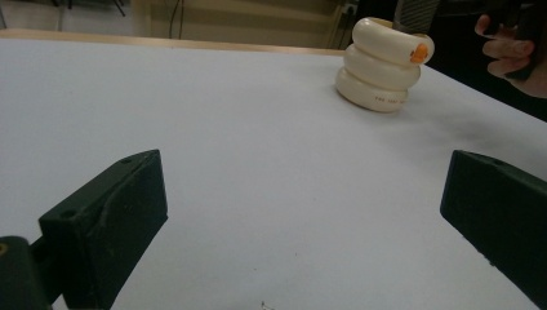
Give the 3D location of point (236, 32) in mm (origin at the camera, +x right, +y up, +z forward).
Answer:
(-212, 704, 1606)

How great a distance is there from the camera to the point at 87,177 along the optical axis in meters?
0.179

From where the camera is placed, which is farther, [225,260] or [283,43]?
[283,43]

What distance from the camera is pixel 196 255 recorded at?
155 millimetres

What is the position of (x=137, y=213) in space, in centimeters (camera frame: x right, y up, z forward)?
(-3.6, -1.5, 7.4)

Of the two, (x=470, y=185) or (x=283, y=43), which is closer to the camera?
(x=470, y=185)

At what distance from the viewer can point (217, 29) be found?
5.064 feet

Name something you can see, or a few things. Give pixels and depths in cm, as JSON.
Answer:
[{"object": "cup", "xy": [383, 71], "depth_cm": 34.1}]

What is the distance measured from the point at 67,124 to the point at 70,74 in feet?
0.303

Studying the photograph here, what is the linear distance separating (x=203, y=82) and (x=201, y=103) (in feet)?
0.176

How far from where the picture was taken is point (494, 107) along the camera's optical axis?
0.521 m

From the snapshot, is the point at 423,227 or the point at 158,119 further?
the point at 158,119

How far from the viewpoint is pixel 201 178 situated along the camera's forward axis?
20.3cm

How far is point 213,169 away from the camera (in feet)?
0.699

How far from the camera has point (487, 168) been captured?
8.0 cm

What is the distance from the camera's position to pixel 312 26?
1.821m

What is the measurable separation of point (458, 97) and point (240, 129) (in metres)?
0.465

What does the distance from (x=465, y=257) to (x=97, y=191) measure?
234 millimetres
